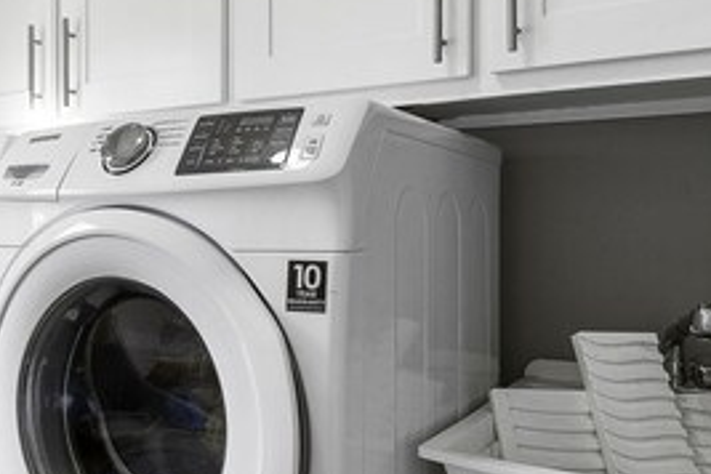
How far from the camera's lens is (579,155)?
1.70 meters

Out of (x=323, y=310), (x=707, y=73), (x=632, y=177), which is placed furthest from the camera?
(x=632, y=177)

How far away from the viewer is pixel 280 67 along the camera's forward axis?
1514 mm

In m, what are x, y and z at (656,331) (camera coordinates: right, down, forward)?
(0.56, 0.18, 1.66)

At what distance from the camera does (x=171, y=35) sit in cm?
163

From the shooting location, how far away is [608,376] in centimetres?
139

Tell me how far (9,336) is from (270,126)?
22.8 inches

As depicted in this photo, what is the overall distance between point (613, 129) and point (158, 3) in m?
0.97

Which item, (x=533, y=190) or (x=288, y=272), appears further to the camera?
(x=533, y=190)

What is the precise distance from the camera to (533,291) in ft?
5.71

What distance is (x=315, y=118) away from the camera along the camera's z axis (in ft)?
3.50

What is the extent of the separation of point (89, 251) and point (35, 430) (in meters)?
0.35

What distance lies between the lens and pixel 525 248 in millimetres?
1747

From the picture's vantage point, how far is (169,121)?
118 centimetres

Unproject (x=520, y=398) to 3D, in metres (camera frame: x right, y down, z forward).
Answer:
(0.26, 0.27, 1.40)

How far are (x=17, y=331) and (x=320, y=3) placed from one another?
2.69ft

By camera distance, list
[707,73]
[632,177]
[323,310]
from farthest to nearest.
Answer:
[632,177] → [707,73] → [323,310]

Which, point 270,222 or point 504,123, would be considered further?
point 504,123

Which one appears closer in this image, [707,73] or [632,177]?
[707,73]

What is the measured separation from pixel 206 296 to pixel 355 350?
8.5 inches

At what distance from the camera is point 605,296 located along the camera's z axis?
1684mm

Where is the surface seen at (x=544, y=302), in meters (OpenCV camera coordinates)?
(0.37, 0.14, 1.73)

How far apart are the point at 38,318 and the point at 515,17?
921 millimetres
